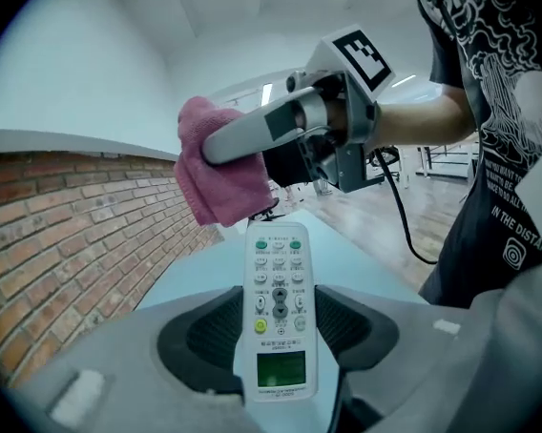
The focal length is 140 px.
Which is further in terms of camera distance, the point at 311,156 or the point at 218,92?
the point at 218,92

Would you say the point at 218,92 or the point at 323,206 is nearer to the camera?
the point at 218,92

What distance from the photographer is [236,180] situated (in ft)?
0.370

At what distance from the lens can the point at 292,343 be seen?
7.1 cm

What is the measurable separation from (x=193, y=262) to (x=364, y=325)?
2.368 ft

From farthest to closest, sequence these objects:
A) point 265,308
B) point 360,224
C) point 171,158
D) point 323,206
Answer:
1. point 323,206
2. point 360,224
3. point 171,158
4. point 265,308

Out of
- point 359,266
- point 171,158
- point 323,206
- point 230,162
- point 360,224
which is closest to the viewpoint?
point 230,162

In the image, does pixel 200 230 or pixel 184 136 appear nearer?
pixel 184 136

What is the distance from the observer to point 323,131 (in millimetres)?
106

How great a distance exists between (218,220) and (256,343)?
3.67 inches

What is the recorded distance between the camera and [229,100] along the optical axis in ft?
9.408

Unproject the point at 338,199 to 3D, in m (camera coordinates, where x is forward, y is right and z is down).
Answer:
(2.712, 1.356, -0.339)

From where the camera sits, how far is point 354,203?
7.462 ft

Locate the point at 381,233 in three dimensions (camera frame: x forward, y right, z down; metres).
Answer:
(1.380, 1.254, 0.193)

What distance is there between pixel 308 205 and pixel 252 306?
3117mm

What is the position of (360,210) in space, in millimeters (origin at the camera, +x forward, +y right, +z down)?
(2001, 1383, -96)

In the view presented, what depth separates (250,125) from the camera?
92 millimetres

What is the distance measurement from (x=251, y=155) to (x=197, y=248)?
1128 mm

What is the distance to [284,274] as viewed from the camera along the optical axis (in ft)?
0.295

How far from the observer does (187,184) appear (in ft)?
0.356

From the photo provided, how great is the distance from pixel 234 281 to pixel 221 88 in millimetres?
2013

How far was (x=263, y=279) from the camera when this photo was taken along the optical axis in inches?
3.46

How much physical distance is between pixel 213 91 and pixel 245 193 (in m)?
2.019
